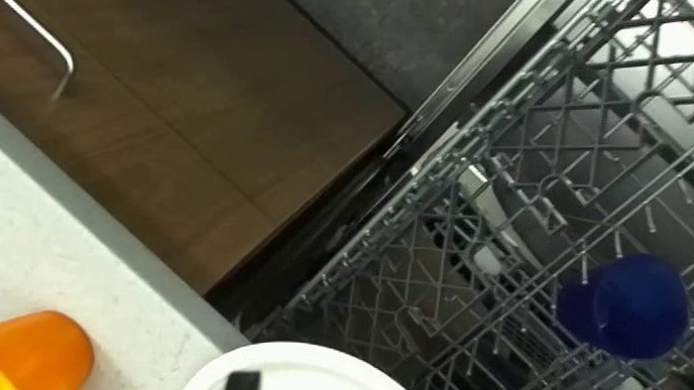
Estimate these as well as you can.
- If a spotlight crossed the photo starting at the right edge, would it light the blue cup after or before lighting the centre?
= before
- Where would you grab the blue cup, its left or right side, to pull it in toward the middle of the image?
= left
